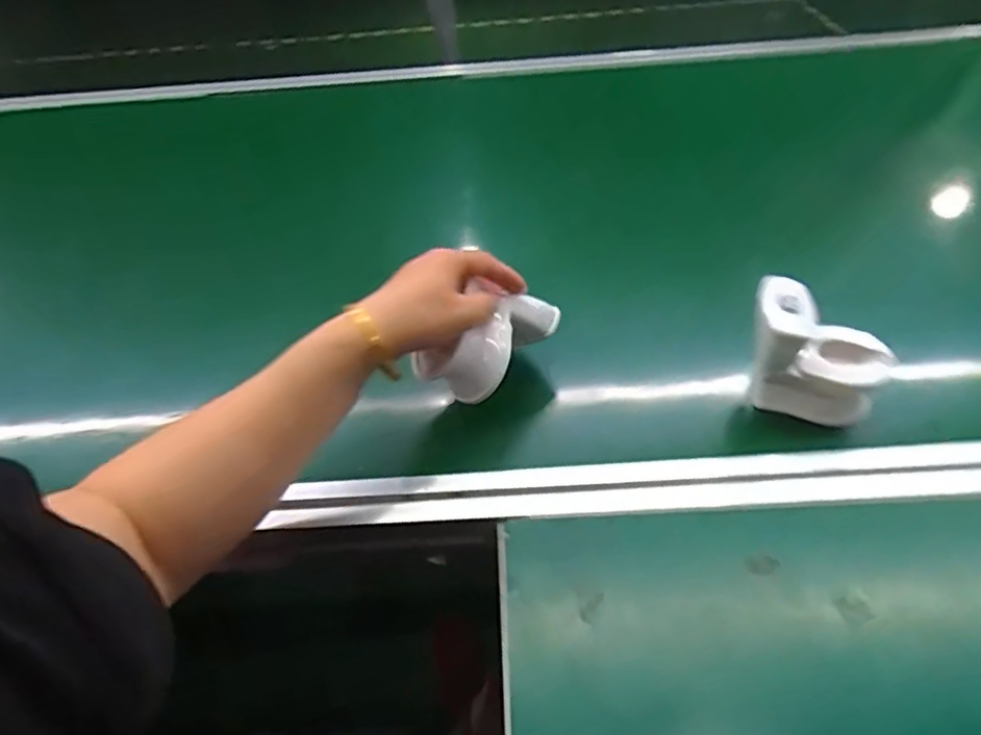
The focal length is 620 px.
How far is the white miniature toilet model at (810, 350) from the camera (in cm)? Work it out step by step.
Opposite edges: (801, 282), (801, 419)
Physical size ≈ 10.7 cm
Size in pixels = 419 − 282 = 137 px
Depth = focal length × physical size ÷ size in pixels = 620 × 10.7 ÷ 137 = 48.4 cm
